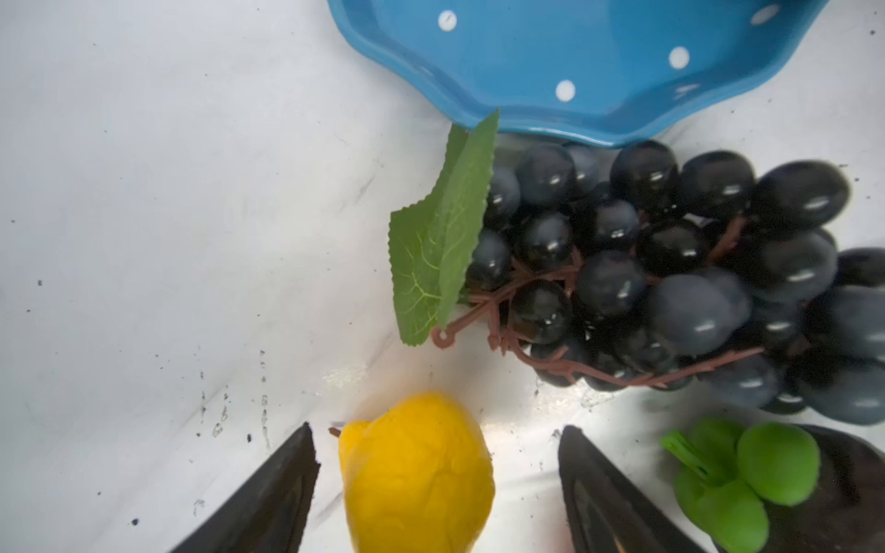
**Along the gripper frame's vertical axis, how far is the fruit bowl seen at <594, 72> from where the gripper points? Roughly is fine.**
up 4 inches

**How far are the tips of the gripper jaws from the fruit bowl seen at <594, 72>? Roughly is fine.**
5 inches

